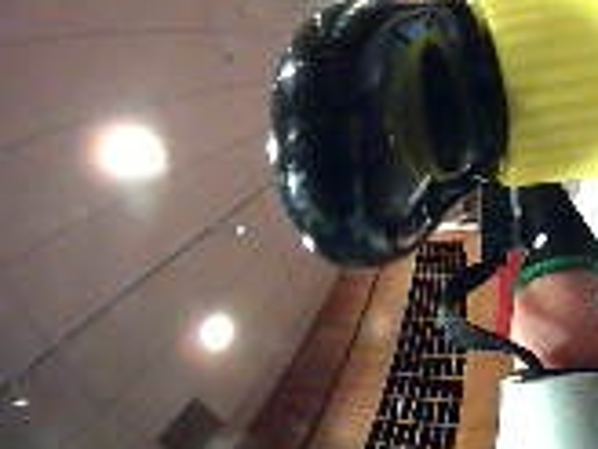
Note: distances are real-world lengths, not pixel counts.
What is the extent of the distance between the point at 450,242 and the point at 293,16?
13.774 ft

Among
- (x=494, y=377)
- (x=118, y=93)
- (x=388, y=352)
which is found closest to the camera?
(x=118, y=93)

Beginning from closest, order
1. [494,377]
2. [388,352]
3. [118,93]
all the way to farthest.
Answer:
[118,93]
[494,377]
[388,352]

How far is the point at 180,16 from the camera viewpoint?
6.163ft

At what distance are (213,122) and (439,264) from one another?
3612mm

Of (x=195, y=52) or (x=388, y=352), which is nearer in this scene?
(x=195, y=52)

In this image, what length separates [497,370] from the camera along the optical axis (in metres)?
2.375

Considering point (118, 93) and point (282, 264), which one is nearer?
point (118, 93)

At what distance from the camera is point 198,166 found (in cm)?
234.9

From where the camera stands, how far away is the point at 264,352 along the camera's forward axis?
3.294m

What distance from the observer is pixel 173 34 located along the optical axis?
187.5 centimetres

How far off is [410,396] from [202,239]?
2637mm

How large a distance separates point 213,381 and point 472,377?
2514 mm

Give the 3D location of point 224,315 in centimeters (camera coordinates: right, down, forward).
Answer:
(-72.1, 89.7, 275.4)

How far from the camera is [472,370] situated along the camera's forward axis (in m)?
2.543

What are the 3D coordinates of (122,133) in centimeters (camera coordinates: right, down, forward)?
(-124.9, -55.3, 174.2)

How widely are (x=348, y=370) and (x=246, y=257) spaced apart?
6.222ft

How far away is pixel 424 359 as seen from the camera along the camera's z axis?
3015 millimetres

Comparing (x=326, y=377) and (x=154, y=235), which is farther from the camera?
(x=326, y=377)

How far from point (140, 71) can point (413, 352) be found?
153.20 inches

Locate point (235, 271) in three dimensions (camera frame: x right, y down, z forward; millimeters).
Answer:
(-623, 477, 2832)

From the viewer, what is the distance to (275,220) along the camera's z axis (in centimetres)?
332.0

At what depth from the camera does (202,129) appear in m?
2.323
